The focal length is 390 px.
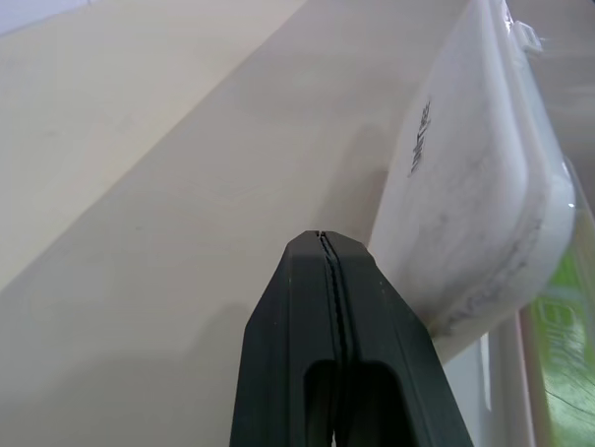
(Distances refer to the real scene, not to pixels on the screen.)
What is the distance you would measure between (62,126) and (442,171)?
0.29m

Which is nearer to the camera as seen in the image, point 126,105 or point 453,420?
point 453,420

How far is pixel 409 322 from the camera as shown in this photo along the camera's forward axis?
0.07 metres

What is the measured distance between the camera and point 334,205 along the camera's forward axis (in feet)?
0.66

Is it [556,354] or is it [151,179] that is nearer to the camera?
[556,354]

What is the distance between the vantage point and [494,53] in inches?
3.94

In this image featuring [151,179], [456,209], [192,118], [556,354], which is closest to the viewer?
[456,209]

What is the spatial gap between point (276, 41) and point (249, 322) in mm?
402

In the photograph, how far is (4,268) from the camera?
17.8 cm

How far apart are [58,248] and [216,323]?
0.10 metres

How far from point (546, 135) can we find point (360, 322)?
49 millimetres

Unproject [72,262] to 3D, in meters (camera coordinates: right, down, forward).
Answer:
(-0.106, 0.018, 0.180)

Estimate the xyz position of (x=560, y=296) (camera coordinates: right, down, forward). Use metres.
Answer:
(0.097, 0.027, 0.142)

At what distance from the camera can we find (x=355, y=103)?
0.951ft

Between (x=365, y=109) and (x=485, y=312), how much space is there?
237 mm

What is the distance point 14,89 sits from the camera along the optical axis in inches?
13.31

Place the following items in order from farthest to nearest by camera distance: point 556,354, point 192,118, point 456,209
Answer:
point 192,118
point 556,354
point 456,209

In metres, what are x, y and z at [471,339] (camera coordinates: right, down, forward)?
(0.033, 0.022, 0.074)

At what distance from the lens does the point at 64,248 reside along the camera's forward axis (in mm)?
187

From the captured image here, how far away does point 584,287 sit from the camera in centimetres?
14.5

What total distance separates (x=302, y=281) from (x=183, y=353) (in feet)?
0.29

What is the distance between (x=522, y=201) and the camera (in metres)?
0.06
